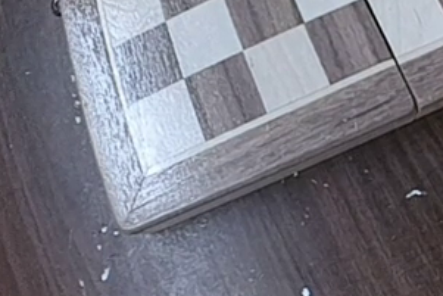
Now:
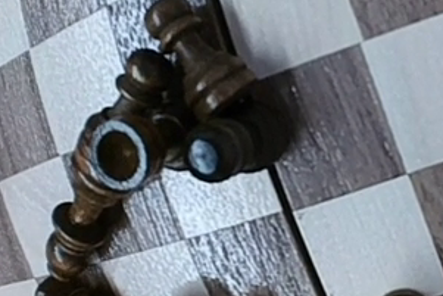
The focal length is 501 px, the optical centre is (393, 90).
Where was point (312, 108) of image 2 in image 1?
out of view
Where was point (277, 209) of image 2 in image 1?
out of view
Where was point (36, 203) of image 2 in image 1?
out of view
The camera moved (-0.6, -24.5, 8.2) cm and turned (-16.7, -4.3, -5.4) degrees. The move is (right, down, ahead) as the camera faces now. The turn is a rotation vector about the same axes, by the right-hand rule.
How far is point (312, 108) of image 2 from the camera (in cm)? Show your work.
Same point in image 1: out of view, so can't triangulate
Estimated depth ≈ 10.9 cm
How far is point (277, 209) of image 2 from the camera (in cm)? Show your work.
Same point in image 1: out of view, so can't triangulate
Estimated depth ≈ 11.1 cm
